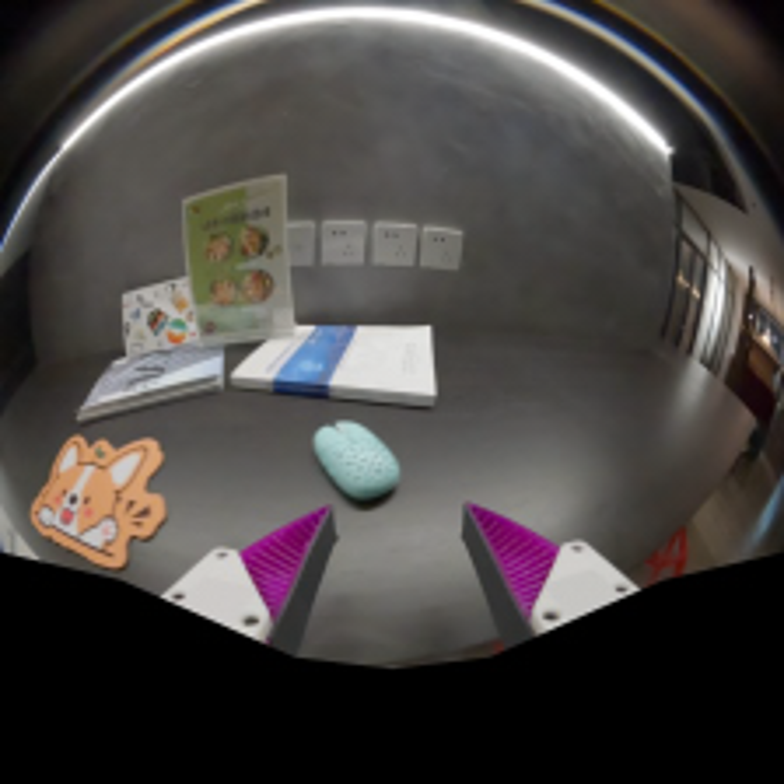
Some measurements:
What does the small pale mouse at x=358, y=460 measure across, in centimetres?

My estimate is 5.6cm.

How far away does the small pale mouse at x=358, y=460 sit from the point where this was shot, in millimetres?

270mm.

